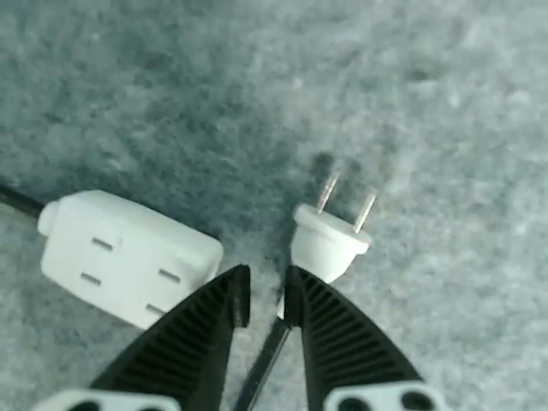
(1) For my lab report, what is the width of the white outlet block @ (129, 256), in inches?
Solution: about 1.3 inches
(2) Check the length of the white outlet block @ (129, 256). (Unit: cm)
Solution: about 5.2 centimeters
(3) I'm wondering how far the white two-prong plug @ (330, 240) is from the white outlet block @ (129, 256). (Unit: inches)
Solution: about 2.3 inches
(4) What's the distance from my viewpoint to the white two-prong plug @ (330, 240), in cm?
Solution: about 11.5 centimeters
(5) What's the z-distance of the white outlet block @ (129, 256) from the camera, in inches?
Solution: about 4.4 inches
